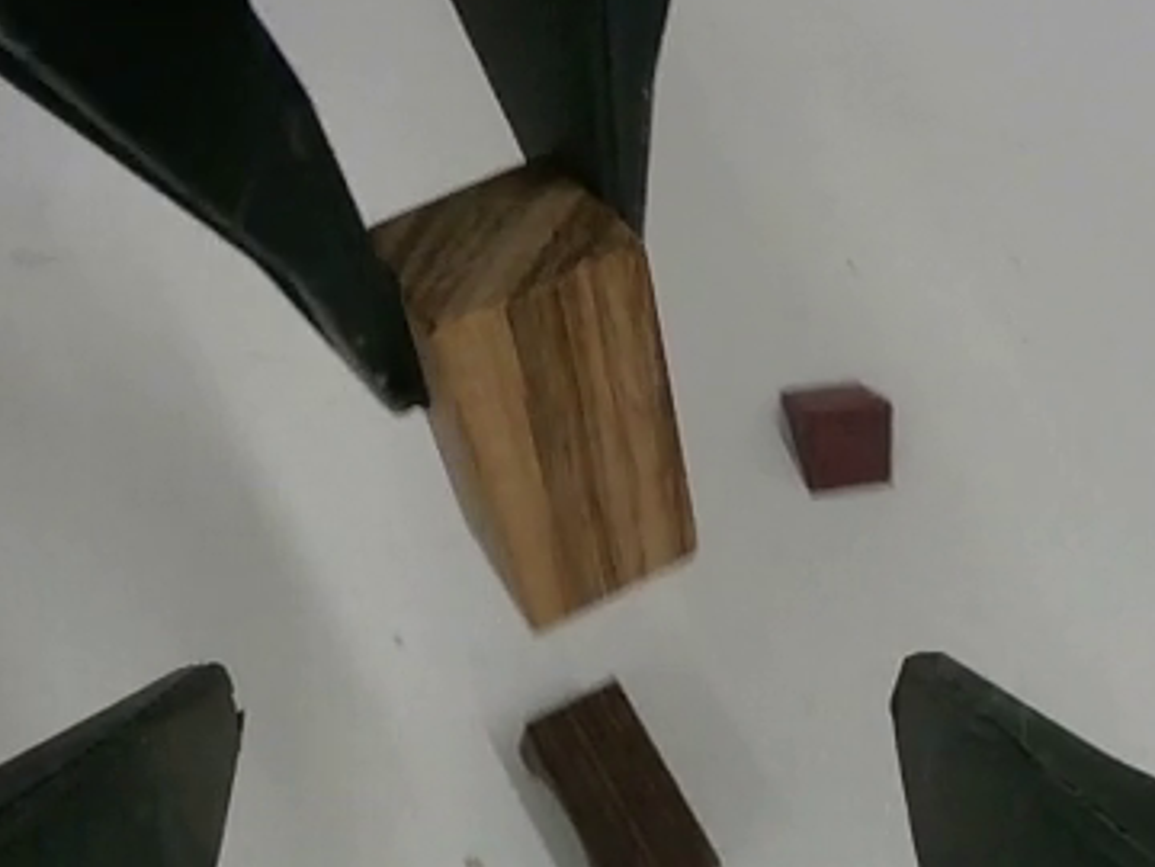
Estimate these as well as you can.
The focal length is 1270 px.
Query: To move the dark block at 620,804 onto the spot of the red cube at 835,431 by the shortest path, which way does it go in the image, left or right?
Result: right
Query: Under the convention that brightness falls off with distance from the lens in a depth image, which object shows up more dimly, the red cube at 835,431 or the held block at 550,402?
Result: the red cube
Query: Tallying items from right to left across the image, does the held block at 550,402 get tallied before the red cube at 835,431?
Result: no
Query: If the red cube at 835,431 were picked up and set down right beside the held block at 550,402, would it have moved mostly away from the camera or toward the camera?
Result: toward the camera
